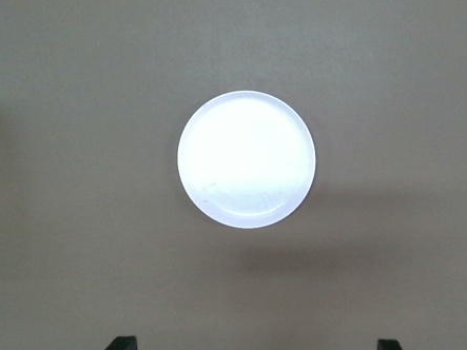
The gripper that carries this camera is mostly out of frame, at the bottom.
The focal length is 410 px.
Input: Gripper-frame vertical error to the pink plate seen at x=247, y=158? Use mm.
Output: Move 71 millimetres up.
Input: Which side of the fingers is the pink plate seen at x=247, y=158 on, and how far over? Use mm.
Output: 42 millimetres left, approximately.
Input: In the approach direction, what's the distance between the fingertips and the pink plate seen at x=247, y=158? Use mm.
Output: Around 409 millimetres forward.
